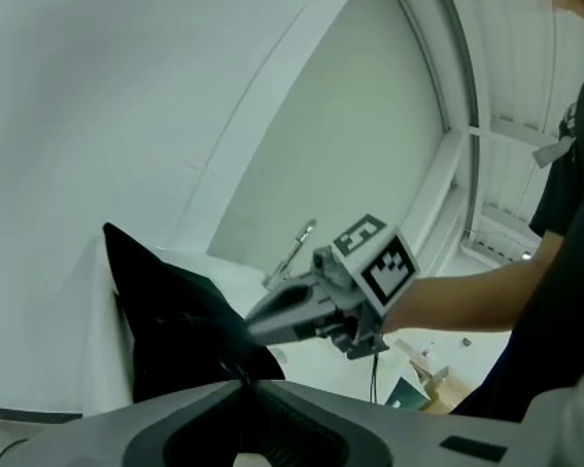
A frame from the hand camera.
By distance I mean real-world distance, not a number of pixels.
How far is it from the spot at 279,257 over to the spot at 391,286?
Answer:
75.4 centimeters.
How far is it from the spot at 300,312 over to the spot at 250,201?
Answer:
58.0 centimeters.
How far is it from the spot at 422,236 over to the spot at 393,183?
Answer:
68.0 centimeters.
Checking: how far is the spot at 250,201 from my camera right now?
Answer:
73.6 centimeters.
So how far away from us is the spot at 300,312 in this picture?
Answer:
21.2 centimeters.
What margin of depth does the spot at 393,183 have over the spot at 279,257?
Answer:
49.7 centimeters.
